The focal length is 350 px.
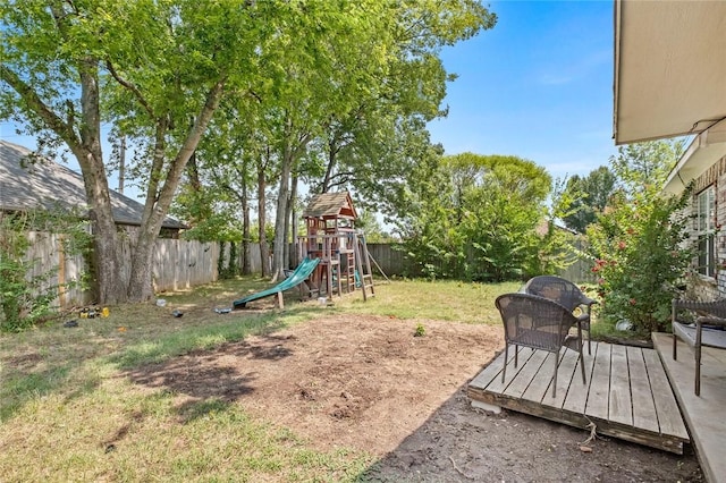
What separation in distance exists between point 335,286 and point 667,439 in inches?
352

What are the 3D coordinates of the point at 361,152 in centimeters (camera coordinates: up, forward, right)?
(387, 1526, -7)

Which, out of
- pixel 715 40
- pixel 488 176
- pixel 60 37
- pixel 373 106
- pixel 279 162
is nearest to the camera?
pixel 715 40

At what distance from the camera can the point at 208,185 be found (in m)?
16.5

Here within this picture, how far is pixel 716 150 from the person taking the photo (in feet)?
15.4

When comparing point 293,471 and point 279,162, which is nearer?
point 293,471

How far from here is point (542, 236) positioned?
12.3 m

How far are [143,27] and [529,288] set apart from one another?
7.66 meters

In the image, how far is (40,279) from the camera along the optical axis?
20.0 feet

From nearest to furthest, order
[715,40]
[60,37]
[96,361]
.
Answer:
[715,40] → [96,361] → [60,37]

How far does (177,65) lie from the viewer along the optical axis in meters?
6.96

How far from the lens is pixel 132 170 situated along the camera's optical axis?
14.7 meters

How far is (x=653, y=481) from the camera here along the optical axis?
2203 mm

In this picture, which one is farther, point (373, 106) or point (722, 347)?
point (373, 106)

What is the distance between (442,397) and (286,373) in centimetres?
176

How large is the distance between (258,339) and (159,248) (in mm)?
7166

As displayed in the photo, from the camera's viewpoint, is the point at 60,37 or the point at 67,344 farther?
the point at 60,37

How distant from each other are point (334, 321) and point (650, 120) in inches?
210

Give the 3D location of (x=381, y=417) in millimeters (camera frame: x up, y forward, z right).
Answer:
(-1514, 3016, 161)

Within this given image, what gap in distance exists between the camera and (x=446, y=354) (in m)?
4.63

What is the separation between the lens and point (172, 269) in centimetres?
1120

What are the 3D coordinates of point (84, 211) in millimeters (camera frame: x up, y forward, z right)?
(664, 7766, -6155)

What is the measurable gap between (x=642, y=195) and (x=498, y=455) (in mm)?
6221
